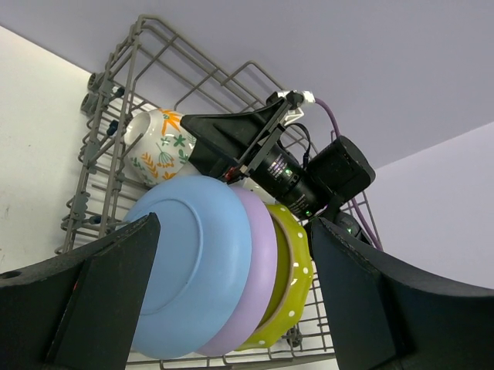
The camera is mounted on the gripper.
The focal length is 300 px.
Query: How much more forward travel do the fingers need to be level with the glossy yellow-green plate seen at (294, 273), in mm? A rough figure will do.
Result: Approx. 56 millimetres.
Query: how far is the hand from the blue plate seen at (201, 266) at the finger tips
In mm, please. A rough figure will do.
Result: Approx. 136 millimetres.
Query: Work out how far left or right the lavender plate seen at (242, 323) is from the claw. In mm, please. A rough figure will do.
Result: Right: 3 millimetres.
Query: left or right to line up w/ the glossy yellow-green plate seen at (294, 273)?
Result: Right.
